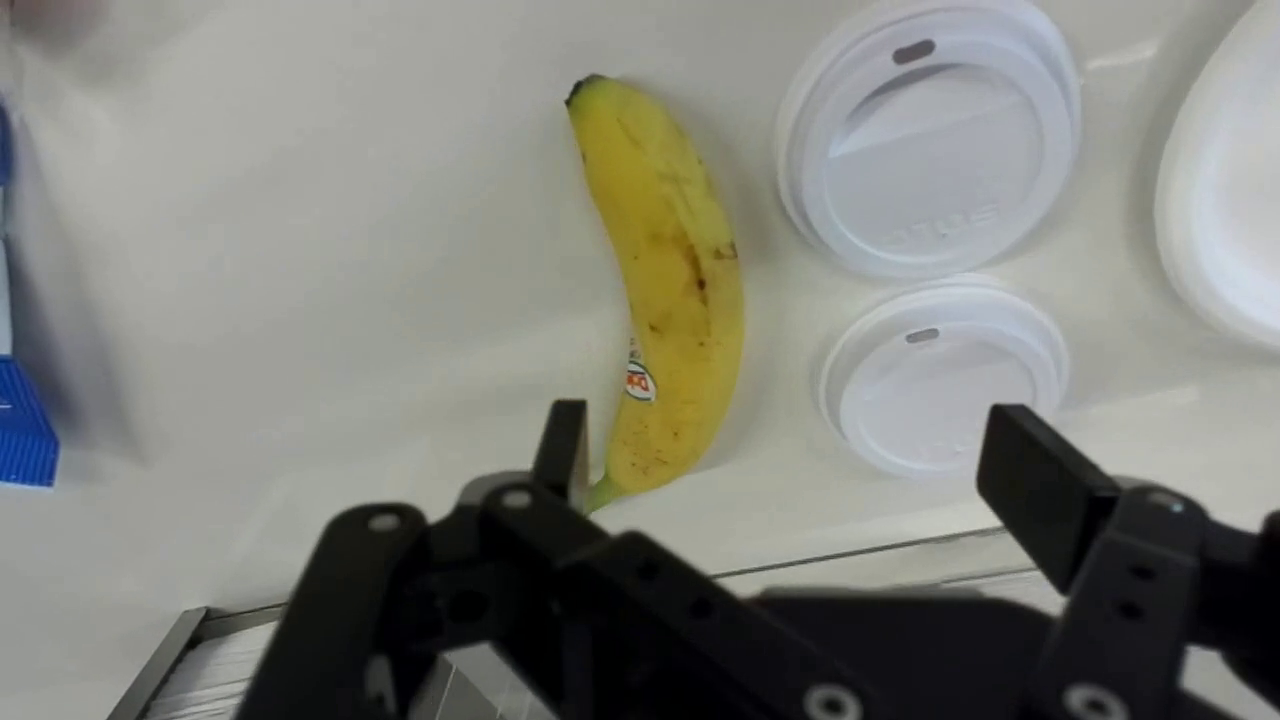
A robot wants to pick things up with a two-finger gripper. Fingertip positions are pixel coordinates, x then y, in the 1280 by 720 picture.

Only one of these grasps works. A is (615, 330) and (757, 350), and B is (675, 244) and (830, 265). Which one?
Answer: A

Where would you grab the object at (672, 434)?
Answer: [[600, 326], [774, 331]]

